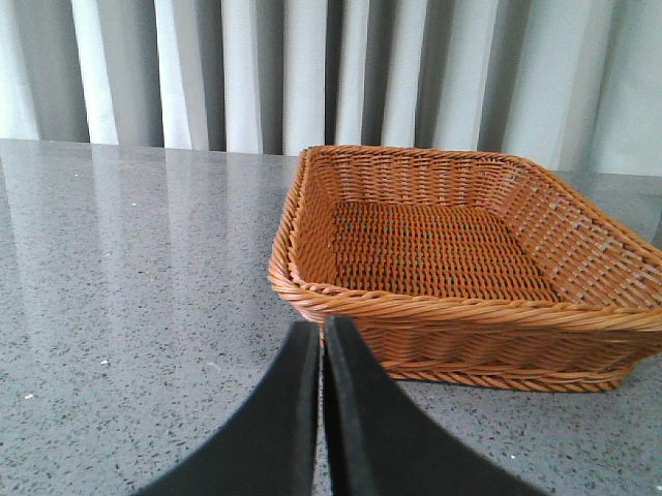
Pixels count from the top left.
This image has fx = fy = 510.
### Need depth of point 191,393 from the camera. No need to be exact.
Depth: 0.28m.

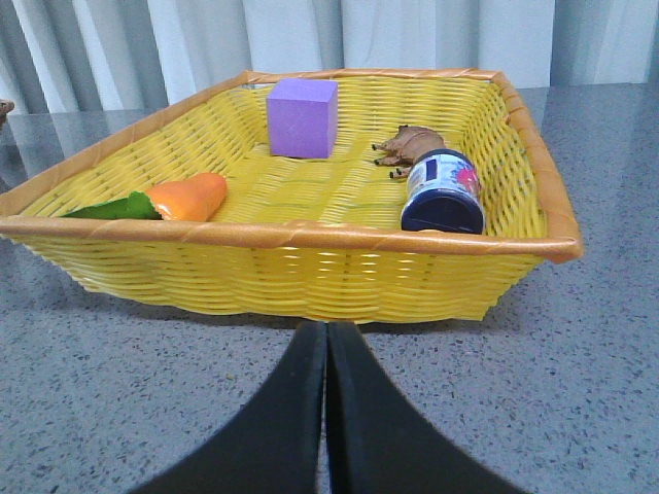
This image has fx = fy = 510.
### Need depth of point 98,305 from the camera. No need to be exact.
Depth: 0.31m.

